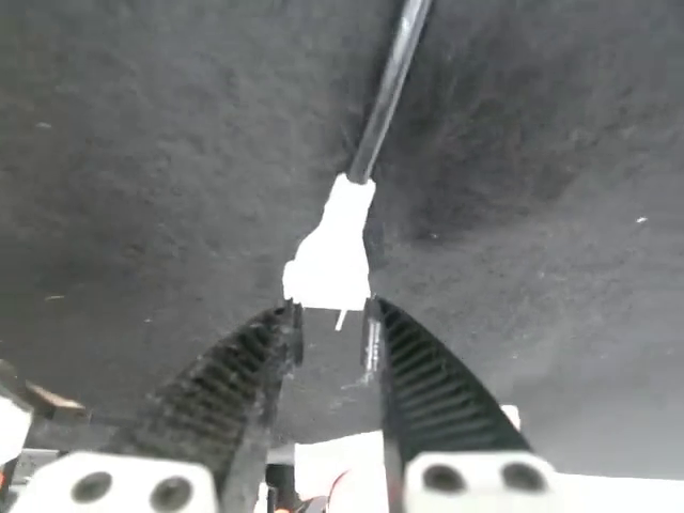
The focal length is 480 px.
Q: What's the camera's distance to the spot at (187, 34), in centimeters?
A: 9.0
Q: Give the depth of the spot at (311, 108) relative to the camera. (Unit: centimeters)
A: 10.3
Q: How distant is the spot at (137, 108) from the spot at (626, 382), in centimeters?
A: 22.4
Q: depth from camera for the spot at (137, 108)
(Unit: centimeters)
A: 10.0
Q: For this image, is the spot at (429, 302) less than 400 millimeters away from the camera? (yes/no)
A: Yes.
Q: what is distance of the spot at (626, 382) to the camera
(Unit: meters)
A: 0.219
